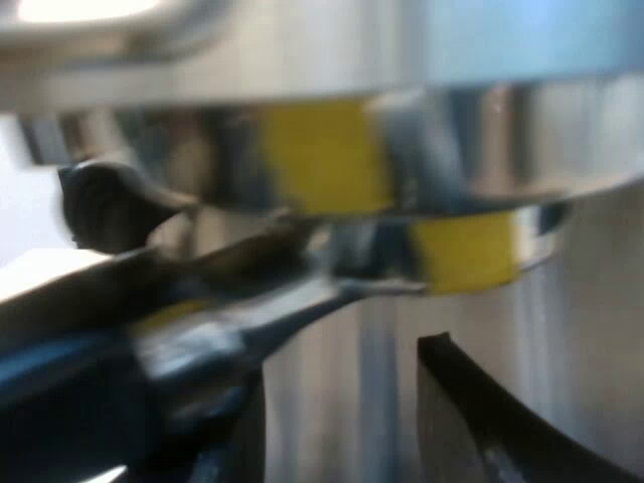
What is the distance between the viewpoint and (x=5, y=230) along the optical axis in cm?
60.6

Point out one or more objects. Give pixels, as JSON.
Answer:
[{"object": "metal holder", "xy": [262, 322]}, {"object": "espresso machine", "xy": [483, 60]}]

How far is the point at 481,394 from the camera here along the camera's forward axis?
0.320 feet

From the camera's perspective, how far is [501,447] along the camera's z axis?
3.27 inches

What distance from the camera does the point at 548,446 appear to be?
0.081 m
